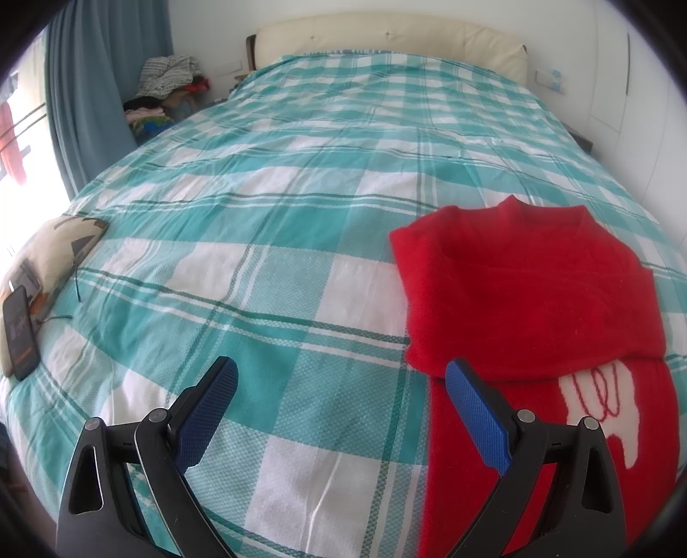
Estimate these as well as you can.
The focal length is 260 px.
Input: Estimate, in the real 3D scene, the distance from the spot at pixel [295, 298] to the spot at pixel [421, 504].
Output: 18.9 cm
Input: Locate the teal-and-white checked bedspread with one point. Write 'null' for anything that's not in the picture.
Output: [279, 266]
Input: Tell me which of the spot at pixel [341, 187] and the spot at pixel [437, 300] is more distant from the lens.
Output: the spot at pixel [341, 187]
Input: Find the small red sweater and give the pixel. Write 'null' for anything that's not in the picture.
Output: [524, 296]
